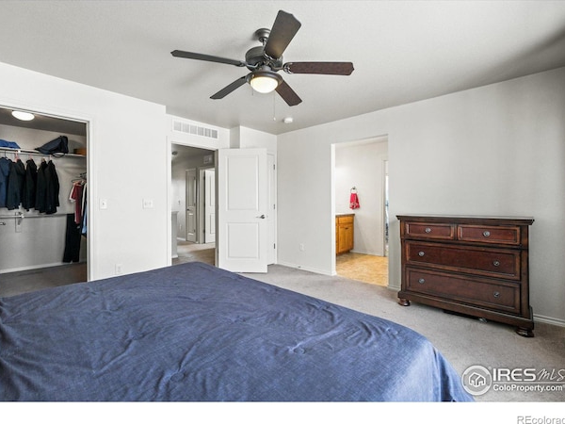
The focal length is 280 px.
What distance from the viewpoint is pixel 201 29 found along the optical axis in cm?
206

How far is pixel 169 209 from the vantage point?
150 inches

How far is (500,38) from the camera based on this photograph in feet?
7.23

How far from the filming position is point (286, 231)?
509 cm

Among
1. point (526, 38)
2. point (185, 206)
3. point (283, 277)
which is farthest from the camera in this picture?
point (185, 206)

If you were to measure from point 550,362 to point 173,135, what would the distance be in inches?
183

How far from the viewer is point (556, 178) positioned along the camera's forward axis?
271 cm

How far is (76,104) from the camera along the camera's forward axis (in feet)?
9.72

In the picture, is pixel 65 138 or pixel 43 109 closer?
pixel 43 109

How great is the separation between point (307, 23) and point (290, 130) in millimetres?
2902

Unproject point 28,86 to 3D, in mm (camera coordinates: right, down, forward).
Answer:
(-2500, -1235, 2659)

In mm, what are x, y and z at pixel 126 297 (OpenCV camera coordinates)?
(-848, 463, 1481)

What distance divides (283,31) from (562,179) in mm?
2947

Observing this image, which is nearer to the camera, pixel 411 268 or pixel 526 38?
pixel 526 38

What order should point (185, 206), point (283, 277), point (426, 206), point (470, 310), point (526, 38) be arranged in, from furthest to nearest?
point (185, 206)
point (283, 277)
point (426, 206)
point (470, 310)
point (526, 38)

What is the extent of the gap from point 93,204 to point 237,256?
2223 mm

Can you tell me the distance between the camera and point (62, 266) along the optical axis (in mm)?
4893

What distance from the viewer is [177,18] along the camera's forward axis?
193cm

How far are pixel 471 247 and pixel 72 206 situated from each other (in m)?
6.21

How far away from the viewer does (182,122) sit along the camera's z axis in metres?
4.17

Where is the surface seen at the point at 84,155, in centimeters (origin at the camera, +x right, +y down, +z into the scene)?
(-351, -99, 480)

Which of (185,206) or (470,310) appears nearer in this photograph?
(470,310)

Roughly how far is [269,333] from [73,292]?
4.02 feet
